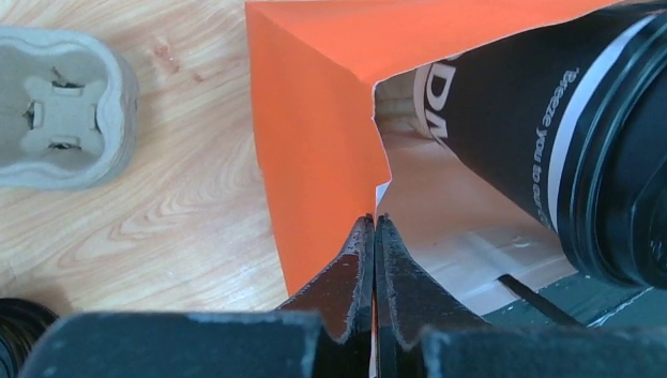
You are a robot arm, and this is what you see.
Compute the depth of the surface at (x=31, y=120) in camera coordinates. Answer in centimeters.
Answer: Around 35.7 centimeters
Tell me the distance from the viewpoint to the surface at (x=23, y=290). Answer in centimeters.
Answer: Around 38.6 centimeters
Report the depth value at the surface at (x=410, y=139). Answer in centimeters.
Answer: Around 37.2 centimeters
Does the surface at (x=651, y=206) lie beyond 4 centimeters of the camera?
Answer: Yes
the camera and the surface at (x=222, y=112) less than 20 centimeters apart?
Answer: No
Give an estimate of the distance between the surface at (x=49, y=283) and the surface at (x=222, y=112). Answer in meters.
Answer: Around 0.189 meters
